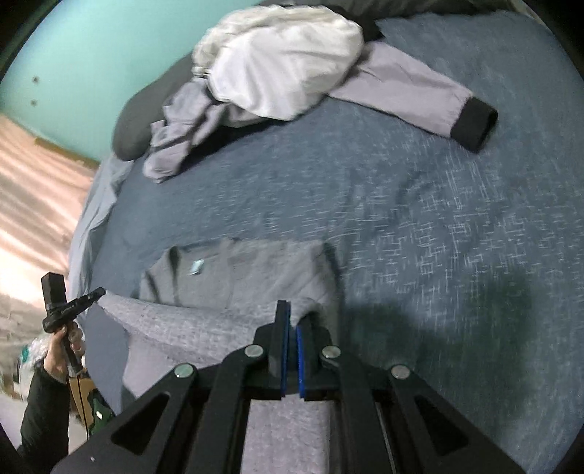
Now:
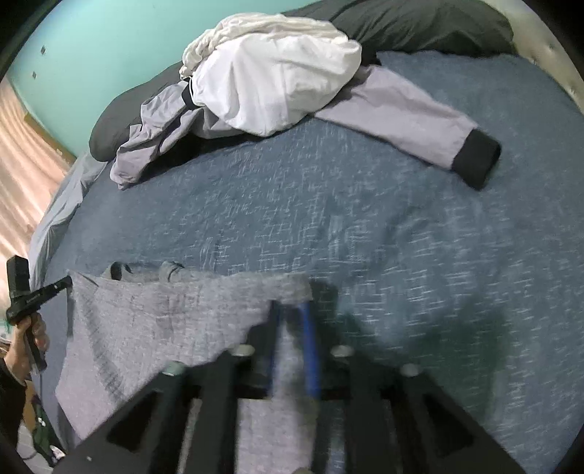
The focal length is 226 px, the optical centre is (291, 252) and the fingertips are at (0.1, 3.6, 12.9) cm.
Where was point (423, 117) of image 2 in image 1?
[424, 90]
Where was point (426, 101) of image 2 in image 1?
[425, 74]
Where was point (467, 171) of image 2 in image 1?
[463, 138]
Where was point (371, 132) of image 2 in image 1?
[380, 109]
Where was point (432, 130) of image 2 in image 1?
[432, 102]
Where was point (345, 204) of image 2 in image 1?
[365, 174]
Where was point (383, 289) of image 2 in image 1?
[399, 239]
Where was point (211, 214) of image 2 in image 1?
[256, 193]
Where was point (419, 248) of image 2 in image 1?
[426, 205]
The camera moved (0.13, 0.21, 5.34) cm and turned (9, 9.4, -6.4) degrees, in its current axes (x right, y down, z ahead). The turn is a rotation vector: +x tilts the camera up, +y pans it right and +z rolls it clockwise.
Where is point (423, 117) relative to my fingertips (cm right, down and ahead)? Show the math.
Match in image 1: (424, 90)
Lens distortion: too large to triangulate
Depth ~ 18.2 cm
Right of the camera ~ 14.5 cm
Down from the camera ~ -14.8 cm
Offset = (right, down, depth) - fingertips = (14.5, -14.8, 18.2) - (0.1, 3.6, 12.9) = (14.4, -18.4, 5.3) cm
Would closing now pinch that exact spot? no
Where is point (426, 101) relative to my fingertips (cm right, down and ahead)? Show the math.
Match in image 1: (425, 74)
Lens distortion: too large to triangulate
Depth ~ 18.1 cm
Right of the camera ~ 15.7 cm
Down from the camera ~ -17.6 cm
Offset = (right, down, depth) - fingertips = (15.7, -17.6, 18.1) - (0.1, 3.6, 12.9) = (15.6, -21.2, 5.2) cm
Would closing now pinch that exact spot? no
